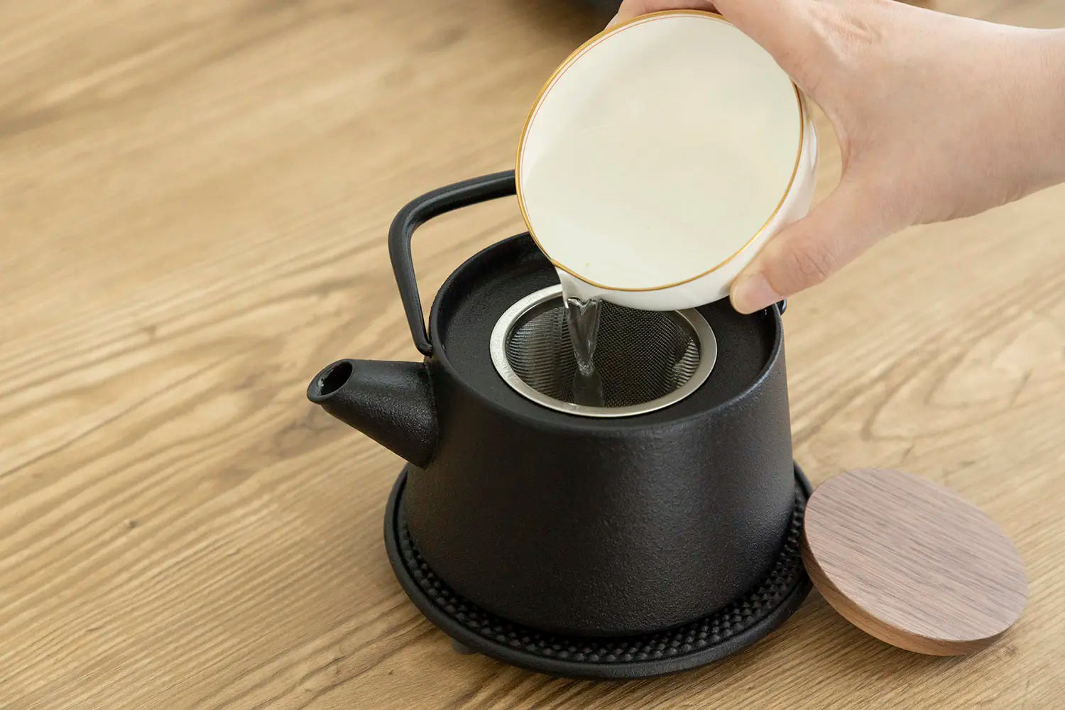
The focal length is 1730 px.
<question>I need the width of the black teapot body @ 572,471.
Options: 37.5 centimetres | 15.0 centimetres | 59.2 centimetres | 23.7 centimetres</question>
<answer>15.0 centimetres</answer>
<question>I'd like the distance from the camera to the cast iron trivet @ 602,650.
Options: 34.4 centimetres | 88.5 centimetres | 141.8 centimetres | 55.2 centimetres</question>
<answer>55.2 centimetres</answer>
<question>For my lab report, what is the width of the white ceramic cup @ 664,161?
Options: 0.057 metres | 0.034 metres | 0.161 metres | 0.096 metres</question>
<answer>0.096 metres</answer>
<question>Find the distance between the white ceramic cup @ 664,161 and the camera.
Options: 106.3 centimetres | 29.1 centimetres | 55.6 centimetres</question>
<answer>55.6 centimetres</answer>
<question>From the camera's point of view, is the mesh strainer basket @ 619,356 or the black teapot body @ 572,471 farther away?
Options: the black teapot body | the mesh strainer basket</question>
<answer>the mesh strainer basket</answer>
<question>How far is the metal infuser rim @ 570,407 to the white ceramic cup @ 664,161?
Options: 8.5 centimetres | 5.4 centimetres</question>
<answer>8.5 centimetres</answer>
